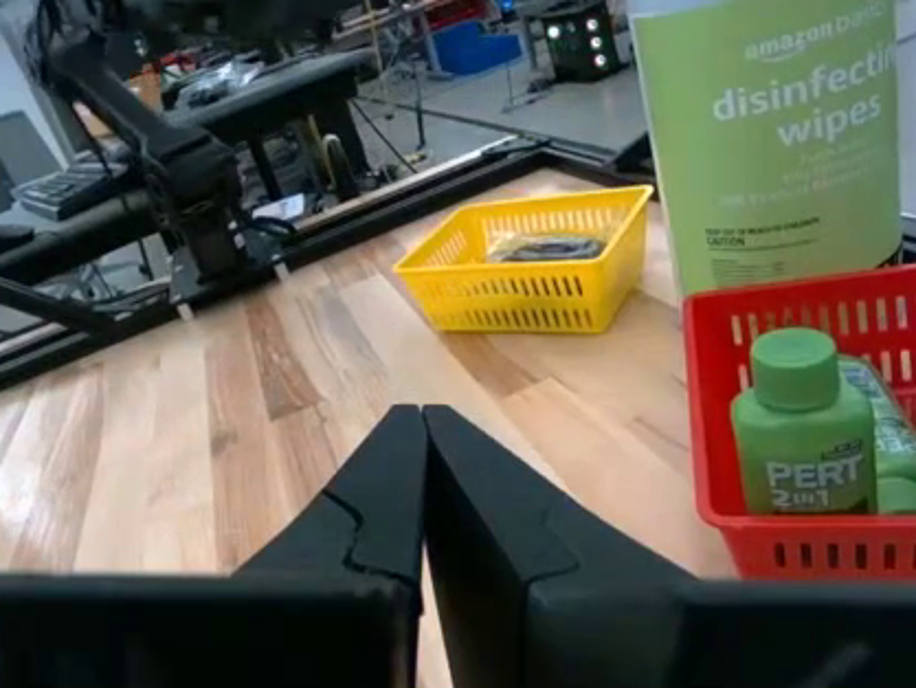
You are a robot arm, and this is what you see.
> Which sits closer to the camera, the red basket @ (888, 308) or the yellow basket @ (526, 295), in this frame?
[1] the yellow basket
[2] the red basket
[2]
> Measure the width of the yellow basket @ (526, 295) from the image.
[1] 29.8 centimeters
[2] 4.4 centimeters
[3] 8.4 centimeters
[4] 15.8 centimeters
[4]
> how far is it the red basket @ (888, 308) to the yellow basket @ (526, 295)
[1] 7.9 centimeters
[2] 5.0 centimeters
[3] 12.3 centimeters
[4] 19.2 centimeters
[4]
